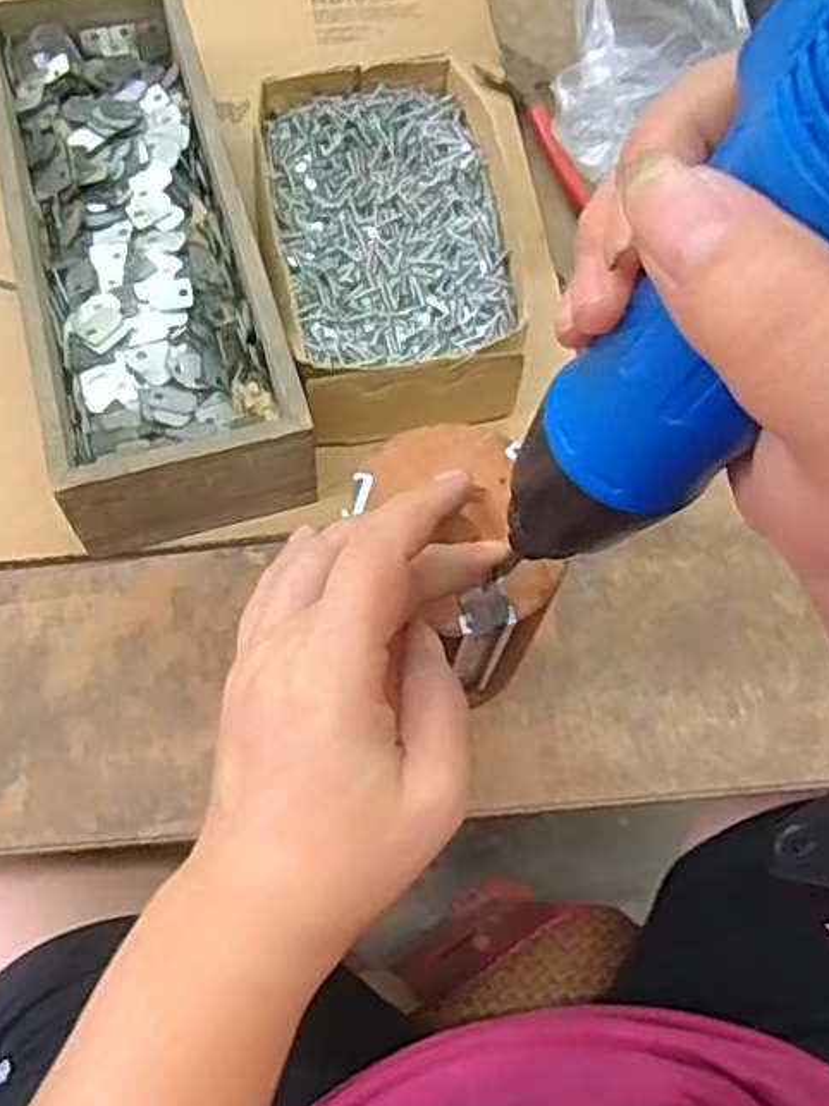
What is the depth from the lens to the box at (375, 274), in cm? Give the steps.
Opposite edges: (348, 69), (421, 424)
Physical size across the line of sight ≈ 17.0 cm
Size in the image = √((421 - 348)² + (424 - 69)²) = 362 px
Focal length ≈ 970 px
Depth = focal length · physical size / size in the image = 970 · 17.0 / 362 = 45.6 cm
